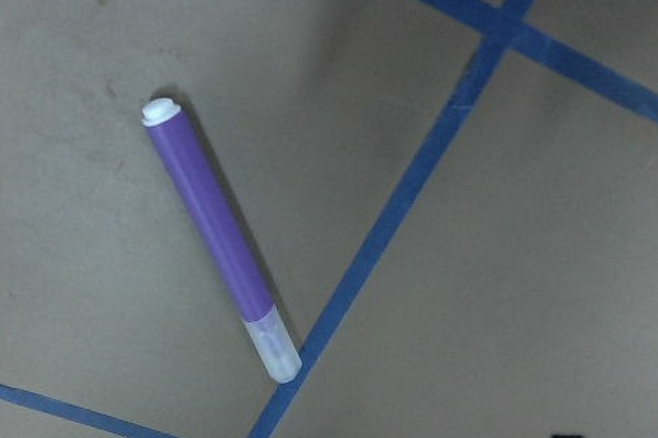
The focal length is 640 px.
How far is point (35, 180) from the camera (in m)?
0.251
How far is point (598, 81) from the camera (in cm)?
24.4
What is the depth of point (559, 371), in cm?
30.9
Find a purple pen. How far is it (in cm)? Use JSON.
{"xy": [169, 127], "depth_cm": 23.2}
